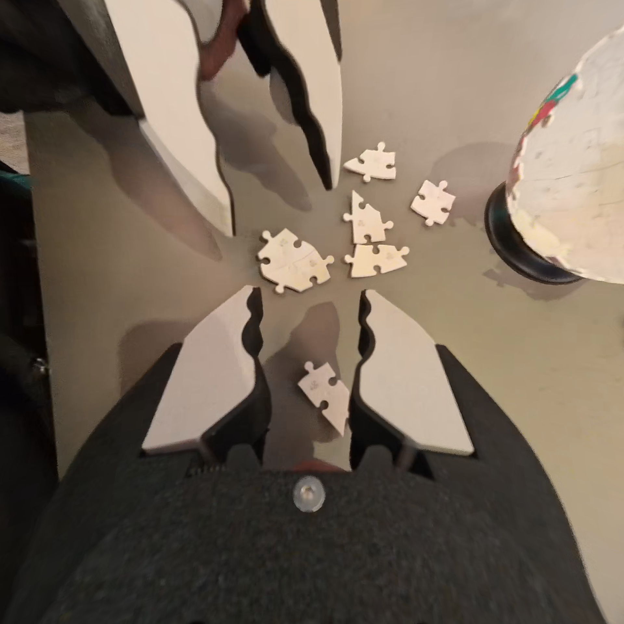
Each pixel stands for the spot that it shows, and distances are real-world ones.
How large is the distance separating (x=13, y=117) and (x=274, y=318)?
1503mm

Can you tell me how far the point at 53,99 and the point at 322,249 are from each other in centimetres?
22.9

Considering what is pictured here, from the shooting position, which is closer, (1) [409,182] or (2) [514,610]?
(2) [514,610]

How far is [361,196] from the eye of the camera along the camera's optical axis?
0.20 meters

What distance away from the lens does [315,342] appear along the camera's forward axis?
0.17m

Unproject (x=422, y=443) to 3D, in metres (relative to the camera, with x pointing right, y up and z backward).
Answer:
(0.026, -0.031, -0.062)

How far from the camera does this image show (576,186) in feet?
0.62

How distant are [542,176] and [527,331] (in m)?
0.11

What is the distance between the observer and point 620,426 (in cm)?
16.9

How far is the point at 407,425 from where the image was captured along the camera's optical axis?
6.5 centimetres

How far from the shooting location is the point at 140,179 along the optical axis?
7.51 inches

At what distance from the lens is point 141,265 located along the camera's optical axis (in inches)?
6.95

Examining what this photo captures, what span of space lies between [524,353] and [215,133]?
276 millimetres

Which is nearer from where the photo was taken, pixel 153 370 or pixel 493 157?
pixel 153 370

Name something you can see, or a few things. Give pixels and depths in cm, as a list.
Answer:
- ball (574, 162): 18.3 cm
- stand (520, 250): 18.6 cm

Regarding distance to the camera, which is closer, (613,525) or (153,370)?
(153,370)

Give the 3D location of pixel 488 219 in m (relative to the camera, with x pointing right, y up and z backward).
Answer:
(0.132, 0.069, -0.196)

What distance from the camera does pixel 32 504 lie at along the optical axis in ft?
0.45
